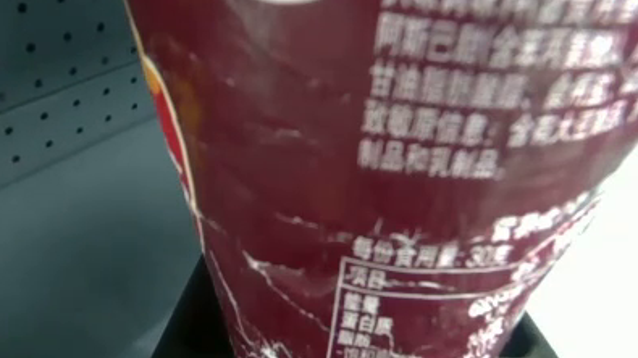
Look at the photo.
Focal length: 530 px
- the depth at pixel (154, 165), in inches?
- 15.5 inches
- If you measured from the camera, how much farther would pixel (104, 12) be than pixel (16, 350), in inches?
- 3.2 inches
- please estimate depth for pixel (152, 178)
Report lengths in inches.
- 15.2 inches
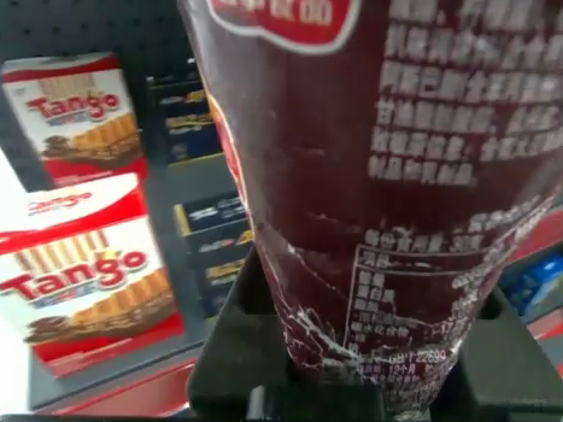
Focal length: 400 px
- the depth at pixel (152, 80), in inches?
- 18.7 inches
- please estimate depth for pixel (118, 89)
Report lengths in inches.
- 16.8 inches
